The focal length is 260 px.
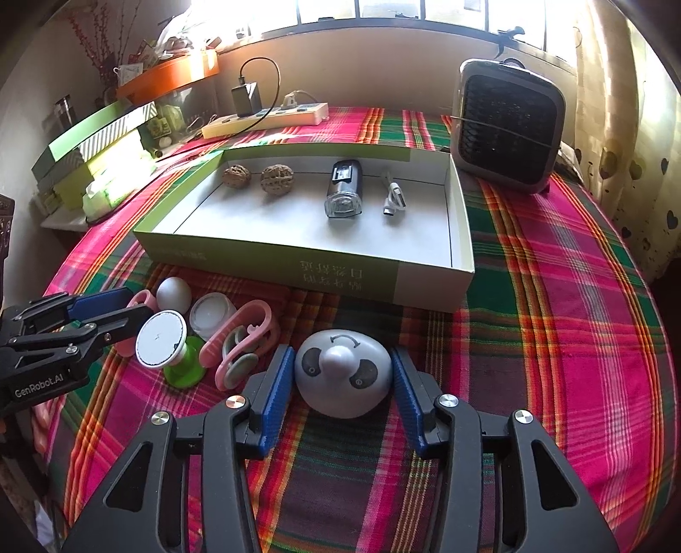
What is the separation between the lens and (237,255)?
0.481 feet

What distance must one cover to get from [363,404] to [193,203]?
0.238m

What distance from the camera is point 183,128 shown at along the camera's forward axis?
0.469 meters

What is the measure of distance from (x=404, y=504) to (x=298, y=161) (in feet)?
0.920

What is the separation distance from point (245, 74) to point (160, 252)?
597 millimetres

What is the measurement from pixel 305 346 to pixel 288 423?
4.0 cm

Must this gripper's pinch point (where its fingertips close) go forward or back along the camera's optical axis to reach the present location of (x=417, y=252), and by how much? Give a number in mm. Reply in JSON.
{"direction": "forward", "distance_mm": 41}

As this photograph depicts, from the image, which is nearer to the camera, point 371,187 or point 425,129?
point 371,187

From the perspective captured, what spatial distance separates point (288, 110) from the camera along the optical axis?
0.386 m

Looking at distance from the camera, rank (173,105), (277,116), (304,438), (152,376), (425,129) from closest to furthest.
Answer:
1. (304,438)
2. (152,376)
3. (425,129)
4. (277,116)
5. (173,105)

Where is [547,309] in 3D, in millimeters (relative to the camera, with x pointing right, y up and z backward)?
(139, -16, -133)

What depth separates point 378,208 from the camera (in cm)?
20.3

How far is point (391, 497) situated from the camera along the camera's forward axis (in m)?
0.084

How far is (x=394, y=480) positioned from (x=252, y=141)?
17.47 inches

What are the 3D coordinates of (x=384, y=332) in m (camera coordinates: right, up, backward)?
(0.024, -0.025, -0.137)

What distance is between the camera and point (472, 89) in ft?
0.561

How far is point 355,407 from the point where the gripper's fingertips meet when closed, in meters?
0.031

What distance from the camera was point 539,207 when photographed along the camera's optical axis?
20.5 cm

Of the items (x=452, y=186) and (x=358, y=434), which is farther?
(x=452, y=186)

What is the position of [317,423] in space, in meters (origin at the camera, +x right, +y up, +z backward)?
(-0.010, -0.064, -0.109)

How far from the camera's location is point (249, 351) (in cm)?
12.1

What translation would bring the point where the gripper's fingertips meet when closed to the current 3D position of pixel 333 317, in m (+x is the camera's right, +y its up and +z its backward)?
(-0.004, 0.019, -0.016)

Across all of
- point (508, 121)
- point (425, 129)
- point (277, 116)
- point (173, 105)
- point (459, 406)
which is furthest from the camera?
point (173, 105)

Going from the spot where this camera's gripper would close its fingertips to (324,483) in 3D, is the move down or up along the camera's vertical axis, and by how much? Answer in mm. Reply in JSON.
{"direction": "down", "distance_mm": 50}

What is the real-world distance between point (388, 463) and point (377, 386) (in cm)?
3.8

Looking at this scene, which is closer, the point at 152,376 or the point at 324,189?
the point at 152,376

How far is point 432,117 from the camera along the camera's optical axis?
399 millimetres
